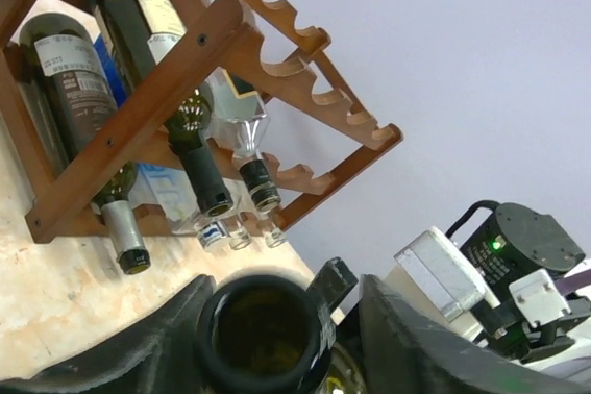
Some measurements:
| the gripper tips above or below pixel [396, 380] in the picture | Above |
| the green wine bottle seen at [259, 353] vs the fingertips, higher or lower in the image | Lower |
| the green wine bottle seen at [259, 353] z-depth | 14.6 cm |
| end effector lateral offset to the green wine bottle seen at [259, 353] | Left 0.9 cm |
